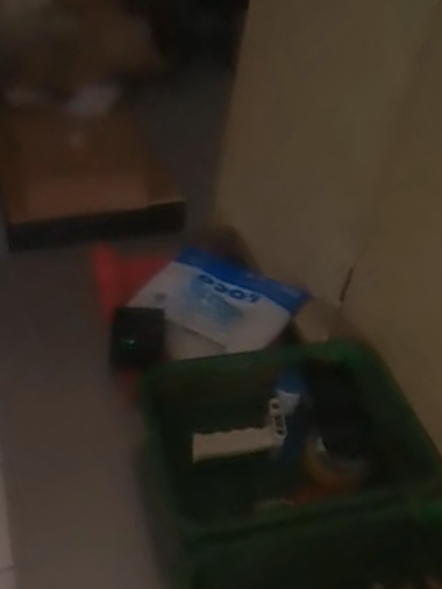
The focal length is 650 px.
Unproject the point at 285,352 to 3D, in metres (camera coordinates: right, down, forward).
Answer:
(0.094, 0.084, 0.945)

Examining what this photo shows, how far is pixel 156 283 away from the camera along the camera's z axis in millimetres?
1145

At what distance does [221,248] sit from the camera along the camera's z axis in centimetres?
132.4

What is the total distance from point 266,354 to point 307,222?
1.171 feet

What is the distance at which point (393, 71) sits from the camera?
1.06m

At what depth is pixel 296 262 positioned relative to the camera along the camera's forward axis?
1229mm

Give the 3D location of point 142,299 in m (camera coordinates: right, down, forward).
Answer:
(-0.135, 0.009, 1.120)

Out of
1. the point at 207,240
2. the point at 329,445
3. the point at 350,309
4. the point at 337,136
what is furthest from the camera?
the point at 207,240

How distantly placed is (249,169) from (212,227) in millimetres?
143

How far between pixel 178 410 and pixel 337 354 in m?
0.24

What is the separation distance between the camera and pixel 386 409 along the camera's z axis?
0.88 meters

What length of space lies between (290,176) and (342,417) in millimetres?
512

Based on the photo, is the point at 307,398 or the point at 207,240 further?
the point at 207,240

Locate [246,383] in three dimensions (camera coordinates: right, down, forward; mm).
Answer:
(37, 130, 947)

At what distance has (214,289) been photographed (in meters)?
1.14

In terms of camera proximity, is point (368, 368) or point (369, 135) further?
point (369, 135)

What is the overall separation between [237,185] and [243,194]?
0.097 ft

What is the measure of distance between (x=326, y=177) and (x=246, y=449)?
554 mm

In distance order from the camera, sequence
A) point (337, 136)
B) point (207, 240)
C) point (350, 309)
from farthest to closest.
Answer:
1. point (207, 240)
2. point (337, 136)
3. point (350, 309)

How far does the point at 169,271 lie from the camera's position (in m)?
1.16

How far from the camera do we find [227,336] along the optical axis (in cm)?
107.9

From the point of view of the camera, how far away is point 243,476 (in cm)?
92.5
